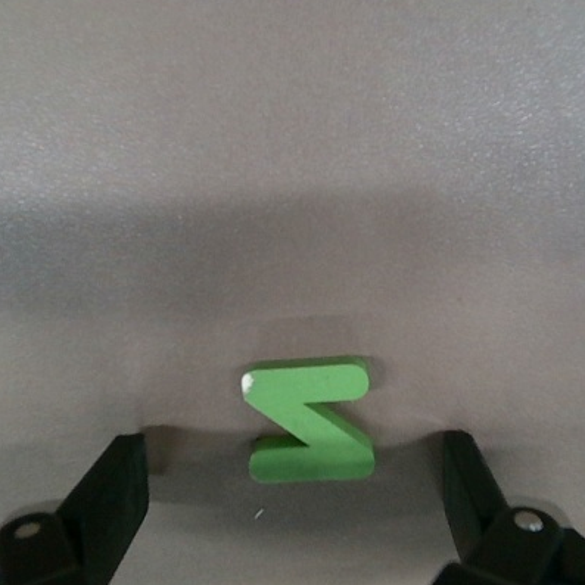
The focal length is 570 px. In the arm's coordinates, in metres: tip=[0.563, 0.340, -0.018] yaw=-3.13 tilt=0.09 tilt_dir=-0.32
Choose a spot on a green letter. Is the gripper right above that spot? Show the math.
Green letter: at (289, 392)
Where the gripper would land: (293, 448)
Error right in the image ≈ 0.003 m
Error up in the image ≈ 0.024 m
Image right, in the arm's axes = (cos(yaw), sin(yaw)) = (cos(-3.13), sin(-3.13)) = (-1.000, -0.012)
Image up, in the arm's axes = (-sin(yaw), cos(yaw)) = (0.012, -1.000)
Move = error right * image right + error up * image up = 0.003 * (-1.000, -0.012) + 0.024 * (0.012, -1.000) = (-0.003, -0.024) m
Target = tip + move = (0.563, 0.340) + (-0.003, -0.024) = (0.560, 0.316) m
Distance to move = sqrt((-0.003)^2 + (-0.024)^2) = 0.024 m
Lined up (within 0.02 m)? 0.024 >= 0.02, so no
